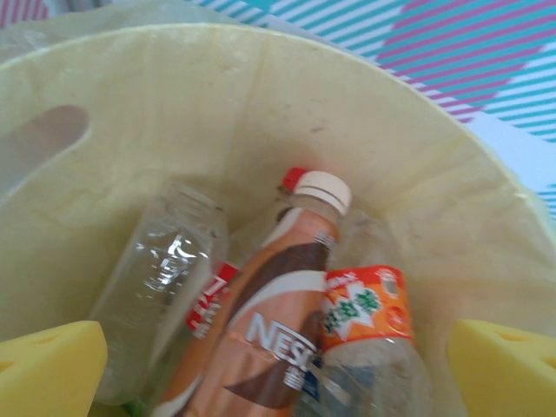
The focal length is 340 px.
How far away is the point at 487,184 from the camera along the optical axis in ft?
0.523

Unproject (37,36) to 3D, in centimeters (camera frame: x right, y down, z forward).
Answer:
(-9.4, -6.9, 13.5)

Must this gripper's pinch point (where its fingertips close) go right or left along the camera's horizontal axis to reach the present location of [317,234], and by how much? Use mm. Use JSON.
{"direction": "right", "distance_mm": 23}

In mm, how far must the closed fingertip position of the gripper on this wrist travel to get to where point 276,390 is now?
67

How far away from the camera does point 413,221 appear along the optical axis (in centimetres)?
19.9

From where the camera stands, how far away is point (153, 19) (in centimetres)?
15.4

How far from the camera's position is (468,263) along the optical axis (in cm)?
17.1

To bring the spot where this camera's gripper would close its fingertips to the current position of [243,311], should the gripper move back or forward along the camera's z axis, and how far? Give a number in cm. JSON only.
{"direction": "forward", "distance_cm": 6.7}

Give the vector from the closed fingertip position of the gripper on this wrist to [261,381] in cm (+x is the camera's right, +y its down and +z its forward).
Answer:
(-0.6, 3.8, 5.1)

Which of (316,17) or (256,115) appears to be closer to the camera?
(256,115)

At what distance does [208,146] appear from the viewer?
0.228 metres

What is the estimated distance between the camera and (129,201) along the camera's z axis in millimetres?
240

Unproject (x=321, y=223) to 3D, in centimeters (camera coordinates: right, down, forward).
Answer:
(2.6, 0.8, 18.4)

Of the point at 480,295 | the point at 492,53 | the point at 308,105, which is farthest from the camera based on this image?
the point at 492,53

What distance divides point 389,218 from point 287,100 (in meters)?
0.096

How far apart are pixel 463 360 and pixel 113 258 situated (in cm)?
23.7

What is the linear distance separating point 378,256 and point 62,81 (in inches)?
7.47

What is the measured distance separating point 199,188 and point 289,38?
133 mm

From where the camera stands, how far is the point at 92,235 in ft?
0.746

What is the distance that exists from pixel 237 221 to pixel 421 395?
18.9 cm

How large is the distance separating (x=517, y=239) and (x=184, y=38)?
180 millimetres

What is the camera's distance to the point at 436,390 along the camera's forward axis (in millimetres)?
178

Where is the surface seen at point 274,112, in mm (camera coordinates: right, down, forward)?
(1, -59, 207)

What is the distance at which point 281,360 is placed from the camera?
0.149 meters

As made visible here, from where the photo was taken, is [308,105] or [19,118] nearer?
[19,118]

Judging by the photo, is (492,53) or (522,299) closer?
(522,299)

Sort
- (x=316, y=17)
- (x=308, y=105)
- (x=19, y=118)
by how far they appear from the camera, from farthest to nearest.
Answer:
(x=316, y=17) > (x=308, y=105) > (x=19, y=118)
